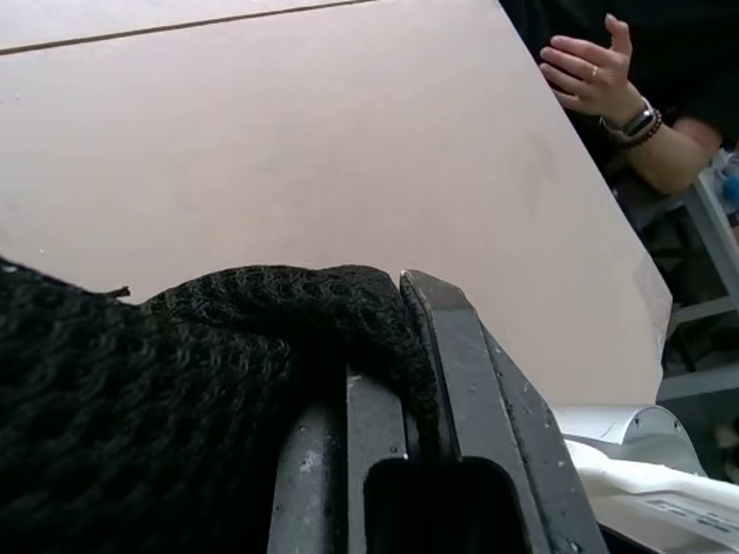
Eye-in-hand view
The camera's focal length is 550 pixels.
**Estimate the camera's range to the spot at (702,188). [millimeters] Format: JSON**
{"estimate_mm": 950}

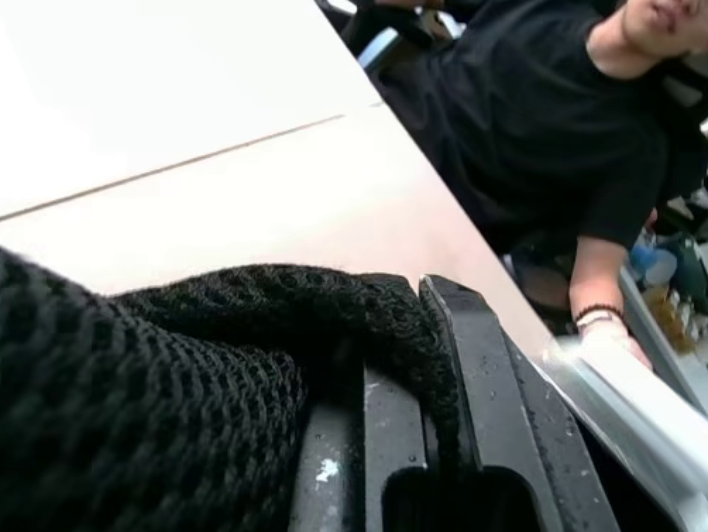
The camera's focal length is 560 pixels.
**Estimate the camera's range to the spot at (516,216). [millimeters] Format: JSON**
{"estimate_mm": 1015}

